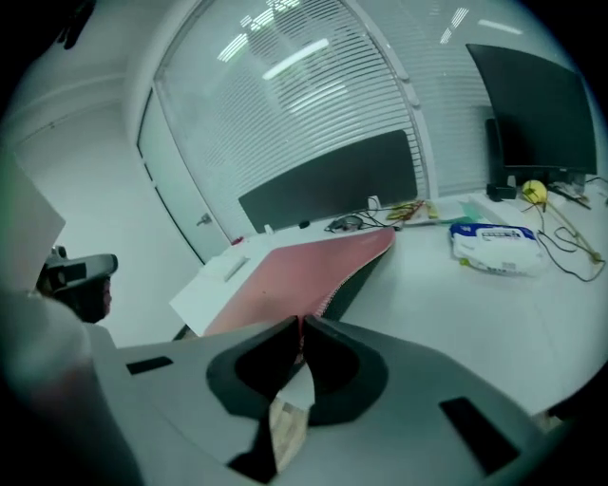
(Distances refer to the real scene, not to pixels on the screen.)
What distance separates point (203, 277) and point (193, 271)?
4.231 feet

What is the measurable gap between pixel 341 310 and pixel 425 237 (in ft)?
0.836

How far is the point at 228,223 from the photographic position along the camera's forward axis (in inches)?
36.50

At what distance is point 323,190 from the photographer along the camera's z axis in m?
0.528

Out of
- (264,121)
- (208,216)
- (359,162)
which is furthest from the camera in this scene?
(208,216)

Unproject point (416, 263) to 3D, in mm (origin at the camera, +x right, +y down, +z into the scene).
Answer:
(215, 35, 233)

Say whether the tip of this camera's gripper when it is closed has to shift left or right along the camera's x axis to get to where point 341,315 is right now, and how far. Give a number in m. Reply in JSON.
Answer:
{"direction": "right", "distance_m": 0.068}

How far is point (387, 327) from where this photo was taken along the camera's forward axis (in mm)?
171

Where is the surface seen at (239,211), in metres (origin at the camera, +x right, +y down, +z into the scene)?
(-0.392, -0.207, 0.819)

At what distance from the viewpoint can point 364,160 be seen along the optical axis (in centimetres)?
41.3

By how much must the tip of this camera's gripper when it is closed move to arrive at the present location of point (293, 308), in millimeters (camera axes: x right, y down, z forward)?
(-15, 75, 166)

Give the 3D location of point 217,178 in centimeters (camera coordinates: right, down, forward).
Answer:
(-52.5, -39.9, 74.2)

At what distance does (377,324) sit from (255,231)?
0.826m

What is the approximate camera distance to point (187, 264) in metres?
1.498

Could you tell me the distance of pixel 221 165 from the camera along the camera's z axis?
2.220 feet

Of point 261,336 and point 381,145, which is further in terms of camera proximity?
point 381,145

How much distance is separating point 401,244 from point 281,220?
0.532 metres

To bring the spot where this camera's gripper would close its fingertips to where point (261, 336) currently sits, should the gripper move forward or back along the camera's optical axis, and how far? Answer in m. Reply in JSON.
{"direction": "back", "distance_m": 0.032}

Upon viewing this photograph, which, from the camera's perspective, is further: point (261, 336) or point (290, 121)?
point (290, 121)

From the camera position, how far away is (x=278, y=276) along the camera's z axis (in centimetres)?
39.0

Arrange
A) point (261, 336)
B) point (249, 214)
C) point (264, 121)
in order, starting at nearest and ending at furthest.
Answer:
point (261, 336)
point (264, 121)
point (249, 214)

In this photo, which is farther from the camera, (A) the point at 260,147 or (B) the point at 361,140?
(A) the point at 260,147

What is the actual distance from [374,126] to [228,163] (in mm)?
704

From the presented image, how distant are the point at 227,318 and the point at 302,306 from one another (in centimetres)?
21.0

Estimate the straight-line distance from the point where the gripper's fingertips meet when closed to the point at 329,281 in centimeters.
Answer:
20.2

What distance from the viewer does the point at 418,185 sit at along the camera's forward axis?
16.13 inches

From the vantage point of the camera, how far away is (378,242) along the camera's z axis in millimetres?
332
